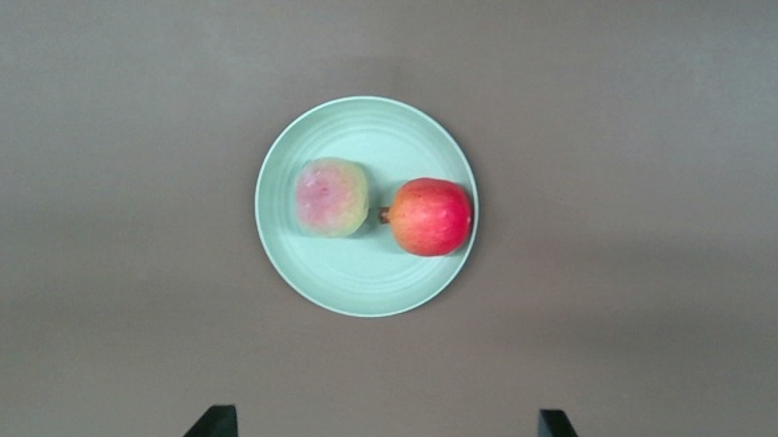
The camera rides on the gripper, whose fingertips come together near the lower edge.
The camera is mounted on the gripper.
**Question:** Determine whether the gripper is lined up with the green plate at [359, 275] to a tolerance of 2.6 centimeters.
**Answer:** No.

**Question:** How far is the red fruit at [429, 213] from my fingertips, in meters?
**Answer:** 0.311 meters away.

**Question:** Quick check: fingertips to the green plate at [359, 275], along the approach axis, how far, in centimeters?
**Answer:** Looks like 38.6 centimeters.

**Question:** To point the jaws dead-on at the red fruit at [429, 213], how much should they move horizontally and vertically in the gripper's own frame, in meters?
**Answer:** The gripper should go 0.017 meters right and 0.044 meters up.

